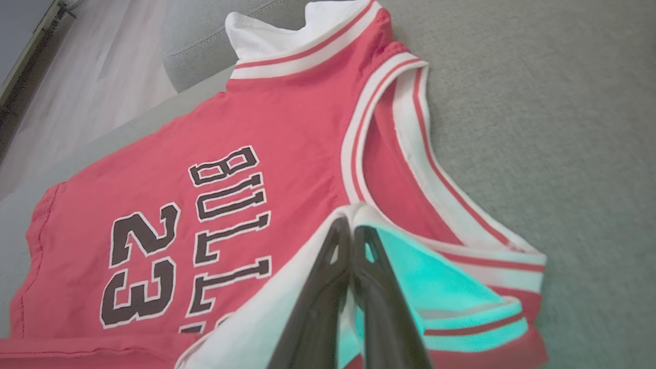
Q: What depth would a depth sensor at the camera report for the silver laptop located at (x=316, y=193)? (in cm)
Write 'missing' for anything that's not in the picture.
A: missing
